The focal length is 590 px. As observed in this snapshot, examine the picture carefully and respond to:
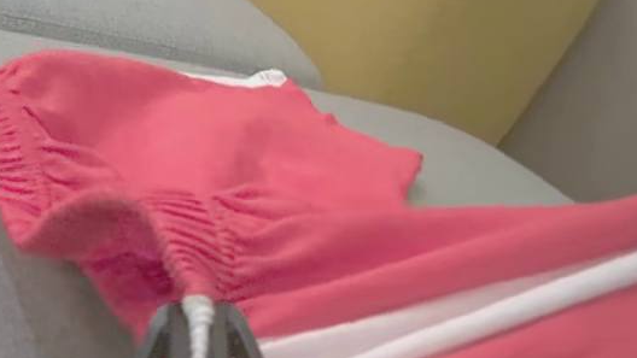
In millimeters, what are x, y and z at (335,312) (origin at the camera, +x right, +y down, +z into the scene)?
(4, 31, 139)

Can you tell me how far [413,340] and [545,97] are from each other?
938 millimetres

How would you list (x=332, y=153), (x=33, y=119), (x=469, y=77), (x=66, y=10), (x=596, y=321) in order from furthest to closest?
(x=469, y=77), (x=66, y=10), (x=332, y=153), (x=33, y=119), (x=596, y=321)

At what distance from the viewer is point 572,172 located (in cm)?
97.4

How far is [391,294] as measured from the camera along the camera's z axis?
0.15 meters

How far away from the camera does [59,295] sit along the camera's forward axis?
0.585 ft

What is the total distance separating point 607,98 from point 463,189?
1.842ft

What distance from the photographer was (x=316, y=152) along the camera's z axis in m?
0.32

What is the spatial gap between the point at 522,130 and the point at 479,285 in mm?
919

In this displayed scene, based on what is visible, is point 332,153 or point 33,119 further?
point 332,153

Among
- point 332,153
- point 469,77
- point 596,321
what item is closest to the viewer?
point 596,321

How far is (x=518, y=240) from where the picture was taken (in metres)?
0.16

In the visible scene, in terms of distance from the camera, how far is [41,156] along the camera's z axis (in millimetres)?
172

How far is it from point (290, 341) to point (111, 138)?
13.5 centimetres

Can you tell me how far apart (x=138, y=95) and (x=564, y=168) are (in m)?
0.85

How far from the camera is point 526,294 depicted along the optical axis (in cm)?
15.6

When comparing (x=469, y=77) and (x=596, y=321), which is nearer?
(x=596, y=321)

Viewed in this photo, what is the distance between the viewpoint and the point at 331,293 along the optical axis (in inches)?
5.54

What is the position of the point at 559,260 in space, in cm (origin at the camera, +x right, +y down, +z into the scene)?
(6.2, 2.2, 16.8)

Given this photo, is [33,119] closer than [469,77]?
Yes

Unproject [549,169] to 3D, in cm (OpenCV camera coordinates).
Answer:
(34.4, -0.9, 99.5)

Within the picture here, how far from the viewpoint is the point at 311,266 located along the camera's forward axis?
0.488 ft

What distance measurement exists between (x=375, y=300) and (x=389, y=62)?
2.352 ft
